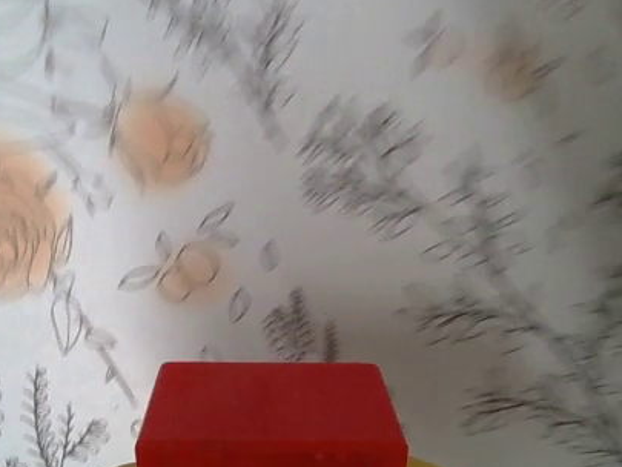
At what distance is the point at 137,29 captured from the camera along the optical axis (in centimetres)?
11.3

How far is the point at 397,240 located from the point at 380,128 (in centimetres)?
2.3

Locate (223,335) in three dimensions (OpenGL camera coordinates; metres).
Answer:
(-0.018, -0.021, -0.123)

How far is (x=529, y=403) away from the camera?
0.435 ft

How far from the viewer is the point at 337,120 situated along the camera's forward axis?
120mm

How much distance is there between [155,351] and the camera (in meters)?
0.122

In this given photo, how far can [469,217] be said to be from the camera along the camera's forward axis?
0.411 ft

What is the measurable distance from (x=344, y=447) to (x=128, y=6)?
9.0 cm

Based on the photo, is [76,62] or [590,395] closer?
[76,62]

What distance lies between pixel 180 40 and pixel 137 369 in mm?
67

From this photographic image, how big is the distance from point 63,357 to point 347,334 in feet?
0.197

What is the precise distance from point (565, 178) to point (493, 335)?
3.5 centimetres

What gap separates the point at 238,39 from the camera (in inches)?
4.55

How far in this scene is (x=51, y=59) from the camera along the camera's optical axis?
112 mm

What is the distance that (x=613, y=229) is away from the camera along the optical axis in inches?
5.06

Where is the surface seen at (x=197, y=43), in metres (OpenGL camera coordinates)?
(-0.022, 0.036, -0.115)

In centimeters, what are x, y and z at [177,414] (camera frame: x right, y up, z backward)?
(-1.6, -2.2, -7.0)

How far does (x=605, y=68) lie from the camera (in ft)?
0.405

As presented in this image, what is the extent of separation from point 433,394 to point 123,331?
0.221ft
